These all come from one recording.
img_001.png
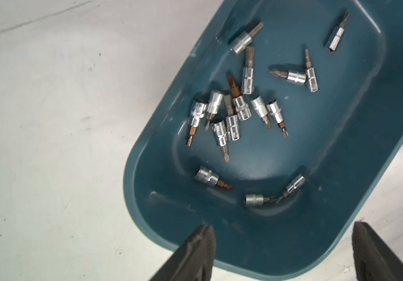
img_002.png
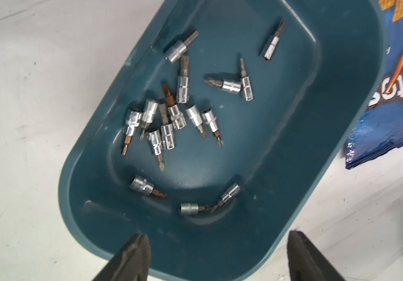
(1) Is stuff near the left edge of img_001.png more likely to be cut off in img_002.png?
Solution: yes
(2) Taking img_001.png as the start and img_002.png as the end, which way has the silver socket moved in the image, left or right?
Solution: left
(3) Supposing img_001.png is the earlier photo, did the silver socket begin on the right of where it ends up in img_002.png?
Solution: yes
